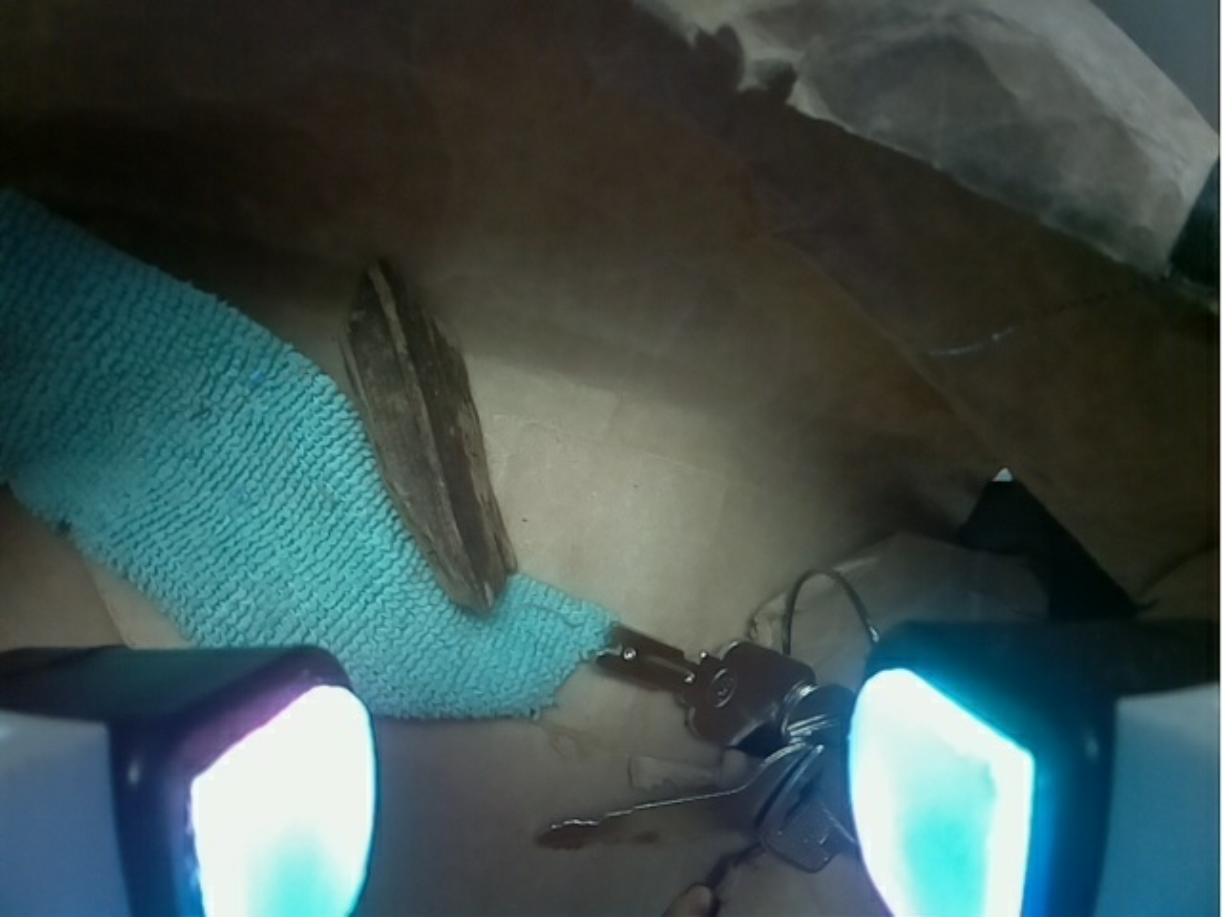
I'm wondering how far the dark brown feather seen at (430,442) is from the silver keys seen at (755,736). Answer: 94 mm
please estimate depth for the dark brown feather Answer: 118 mm
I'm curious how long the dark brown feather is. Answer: 69 mm
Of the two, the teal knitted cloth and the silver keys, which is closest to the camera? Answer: The teal knitted cloth
